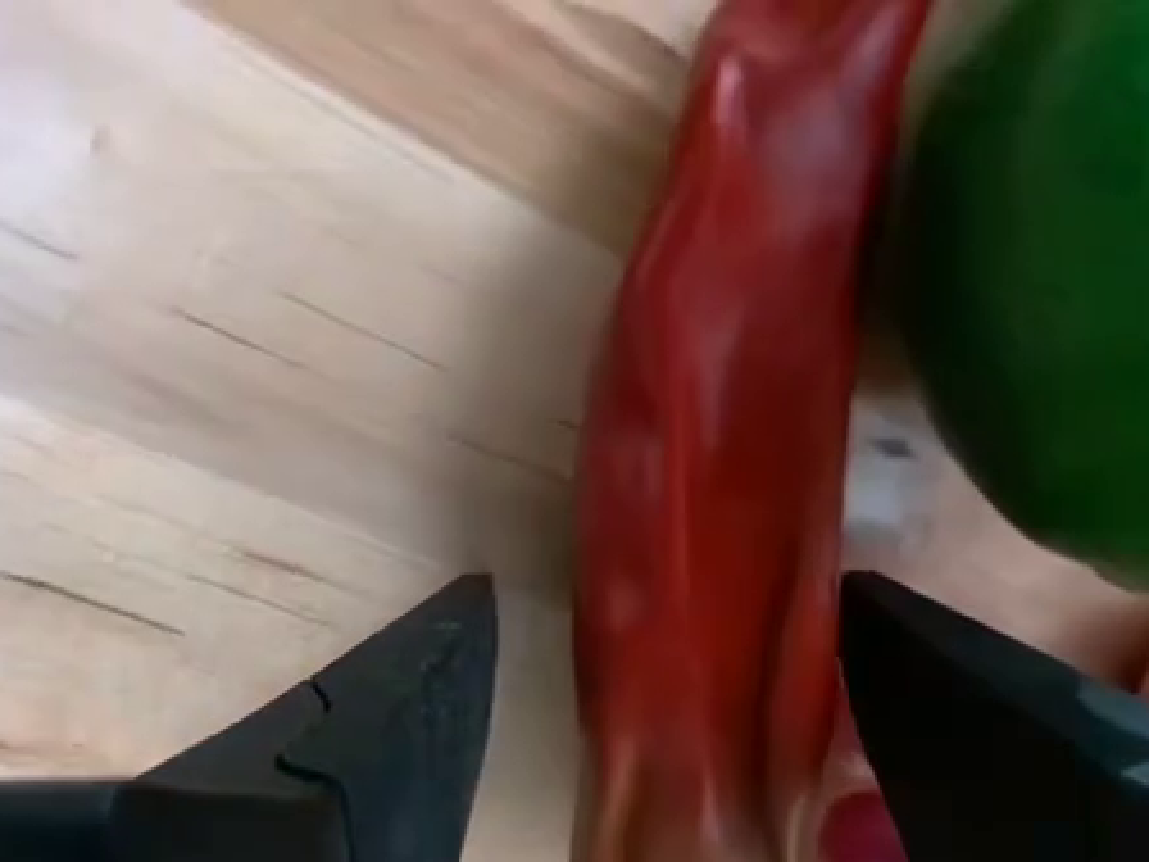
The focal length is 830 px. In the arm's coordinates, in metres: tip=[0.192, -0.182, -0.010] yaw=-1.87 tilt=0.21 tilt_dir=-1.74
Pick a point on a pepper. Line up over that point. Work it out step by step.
Pepper: at (711, 470)
Going straight down, the gripper lands at: (678, 602)
Offset right in the image ≈ -0.001 m
Offset up in the image ≈ 0.023 m
Image right, in the arm's axes = (cos(yaw), sin(yaw)) = (cos(-1.87), sin(-1.87)) = (-0.295, -0.956)
Image up, in the arm's axes = (-sin(yaw), cos(yaw)) = (0.956, -0.295)
Move = offset right × image right + offset up × image up = -0.001 × (-0.295, -0.956) + 0.023 × (0.956, -0.295) = (0.022, -0.006) m
Goal = tip + move = (0.192, -0.182) + (0.022, -0.006) = (0.214, -0.188) m
Distance to move = √(0.022² + (-0.006)²) = 0.023 m
Lined up already (within 0.02 m)? 0.023 ≥ 0.02, so no
